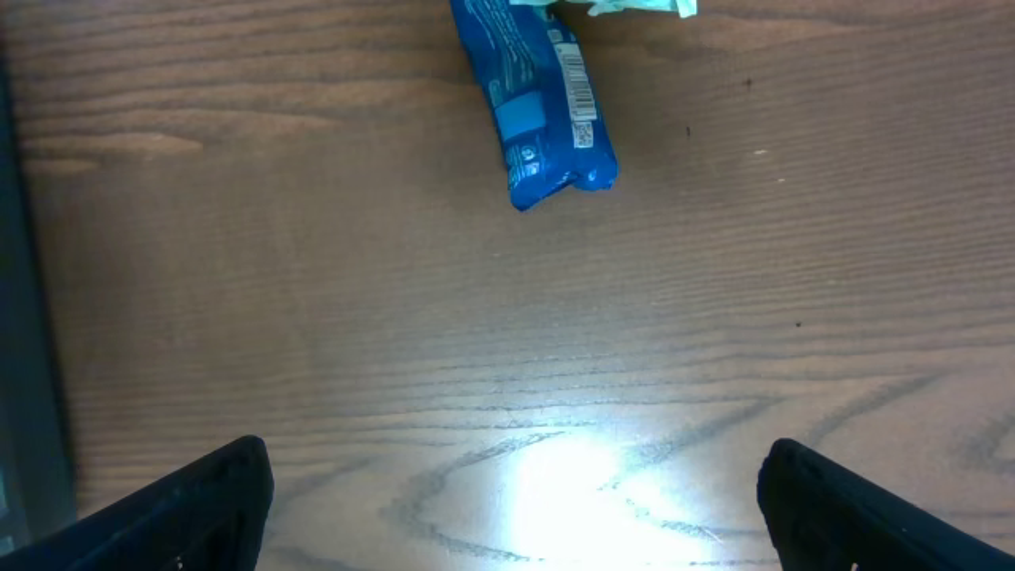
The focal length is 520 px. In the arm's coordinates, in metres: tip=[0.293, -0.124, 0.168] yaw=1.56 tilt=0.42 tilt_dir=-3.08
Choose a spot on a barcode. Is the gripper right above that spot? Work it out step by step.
Barcode: at (573, 65)
Spot straight below the gripper: (519, 338)
Error right in the image ≈ 0.023 m
Error up in the image ≈ 0.128 m
Image right, in the arm's axes = (cos(yaw), sin(yaw)) = (cos(1.56), sin(1.56)) = (0.011, 1.000)
Image up, in the arm's axes = (-sin(yaw), cos(yaw)) = (-1.000, 0.011)
Move = error right · image right + error up · image up = 0.023 · (0.011, 1.000) + 0.128 · (-1.000, 0.011) = (-0.128, 0.024) m
Goal = tip + move = (0.293, -0.124) + (-0.128, 0.024) = (0.165, -0.100) m
Distance to move = √((-0.128)² + 0.024²) = 0.130 m
Lined up (within 0.02 m)? 0.130 ≥ 0.02, so no
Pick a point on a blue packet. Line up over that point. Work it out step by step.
Blue packet: at (519, 42)
Spot straight below the gripper: (519, 338)
Error right in the image ≈ -0.002 m
Error up in the image ≈ 0.140 m
Image right, in the arm's axes = (cos(yaw), sin(yaw)) = (cos(1.56), sin(1.56)) = (0.011, 1.000)
Image up, in the arm's axes = (-sin(yaw), cos(yaw)) = (-1.000, 0.011)
Move = error right · image right + error up · image up = -0.002 · (0.011, 1.000) + 0.140 · (-1.000, 0.011) = (-0.140, 0.000) m
Goal = tip + move = (0.293, -0.124) + (-0.140, 0.000) = (0.153, -0.124) m
Distance to move = √((-0.140)² + 0.000²) = 0.140 m
Lined up to begin with (within 0.02 m)? 0.140 ≥ 0.02, so no
